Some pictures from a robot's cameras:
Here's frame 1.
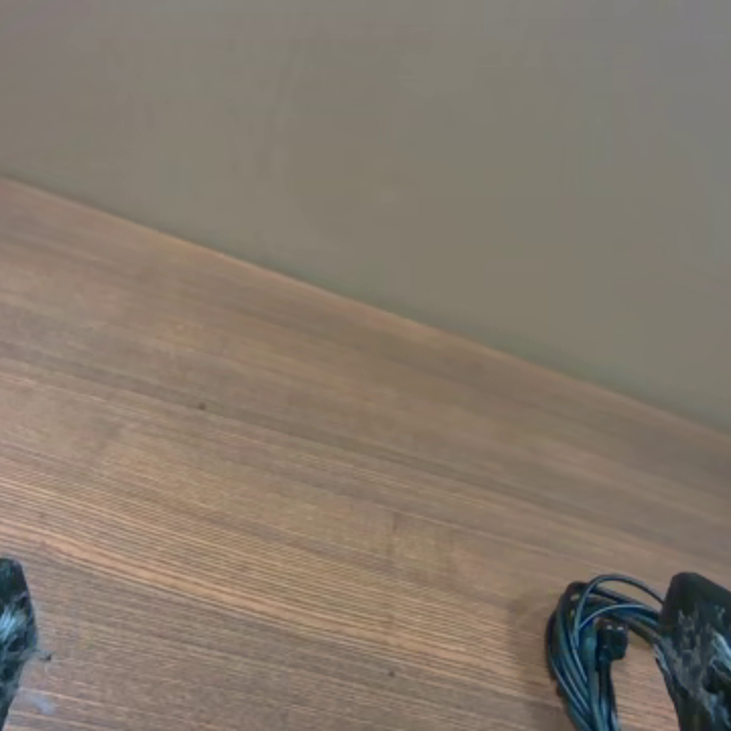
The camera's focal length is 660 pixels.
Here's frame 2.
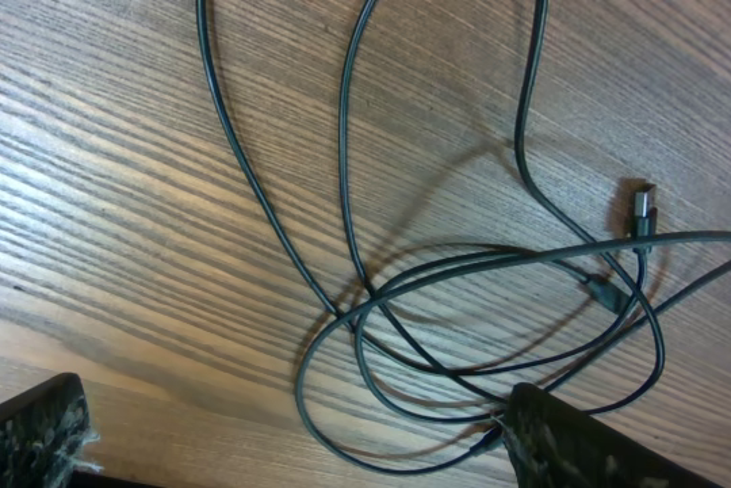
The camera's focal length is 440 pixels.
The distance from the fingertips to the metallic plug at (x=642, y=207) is 0.205 m.
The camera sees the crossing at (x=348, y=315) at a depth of 0.224 m.
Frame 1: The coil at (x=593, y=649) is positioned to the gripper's right.
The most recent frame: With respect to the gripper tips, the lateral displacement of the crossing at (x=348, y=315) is 0.024 m to the right.
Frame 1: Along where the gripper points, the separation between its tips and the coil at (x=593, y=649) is 0.162 m.
